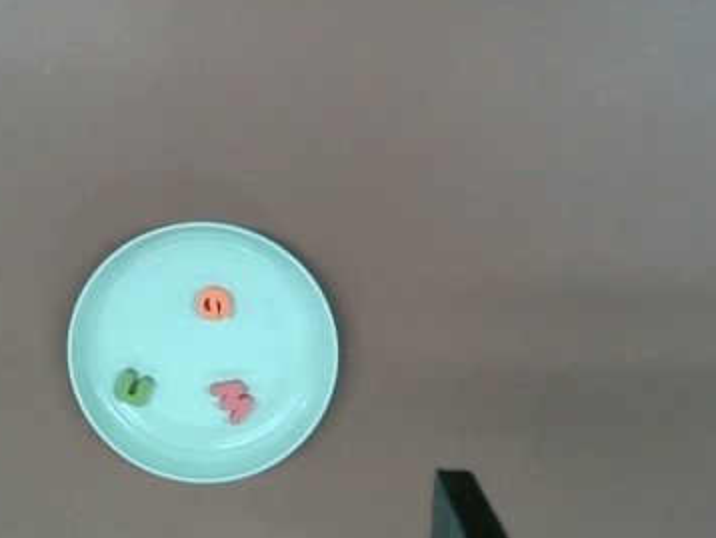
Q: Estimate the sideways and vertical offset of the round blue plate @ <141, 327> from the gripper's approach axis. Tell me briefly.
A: Move 0.077 m left and 0.080 m down.
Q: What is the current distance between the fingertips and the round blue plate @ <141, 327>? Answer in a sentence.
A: The round blue plate @ <141, 327> lies roughly 0.429 m from the fingertips.
